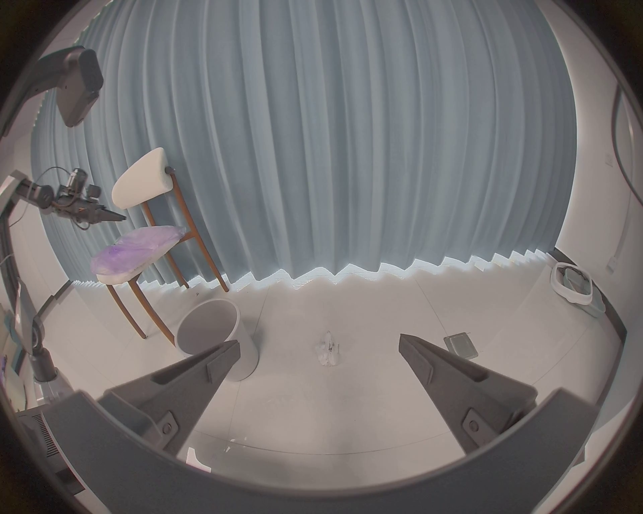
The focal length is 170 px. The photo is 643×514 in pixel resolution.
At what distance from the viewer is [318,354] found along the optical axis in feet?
1.855

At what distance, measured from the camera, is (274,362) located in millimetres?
573

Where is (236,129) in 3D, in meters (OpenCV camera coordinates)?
(-0.343, -0.523, 0.561)

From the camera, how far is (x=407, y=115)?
0.512m

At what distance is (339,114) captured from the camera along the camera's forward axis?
0.561 meters

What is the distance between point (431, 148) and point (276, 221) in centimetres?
76.7

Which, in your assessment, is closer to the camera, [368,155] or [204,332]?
[204,332]

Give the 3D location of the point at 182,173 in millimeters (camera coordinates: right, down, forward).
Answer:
(-641, -390, 620)

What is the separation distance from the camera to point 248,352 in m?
0.515

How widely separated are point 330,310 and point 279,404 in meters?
0.440

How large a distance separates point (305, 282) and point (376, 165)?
0.680m

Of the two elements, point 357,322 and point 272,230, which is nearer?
point 357,322

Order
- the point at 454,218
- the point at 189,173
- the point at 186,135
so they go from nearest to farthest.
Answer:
the point at 186,135
the point at 189,173
the point at 454,218

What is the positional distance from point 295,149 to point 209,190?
1.440 ft

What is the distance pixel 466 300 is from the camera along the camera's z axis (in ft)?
2.263

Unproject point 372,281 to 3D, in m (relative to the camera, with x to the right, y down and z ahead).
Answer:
(0.277, 0.128, 0.903)

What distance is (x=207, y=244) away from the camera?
82.0 centimetres

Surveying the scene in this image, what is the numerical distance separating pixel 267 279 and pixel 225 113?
0.862 metres

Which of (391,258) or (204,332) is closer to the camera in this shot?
(204,332)

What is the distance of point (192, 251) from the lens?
867mm

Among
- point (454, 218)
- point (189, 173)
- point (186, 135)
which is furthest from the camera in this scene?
point (454, 218)

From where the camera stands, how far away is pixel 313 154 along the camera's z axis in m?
0.652

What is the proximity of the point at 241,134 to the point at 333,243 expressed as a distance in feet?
2.097
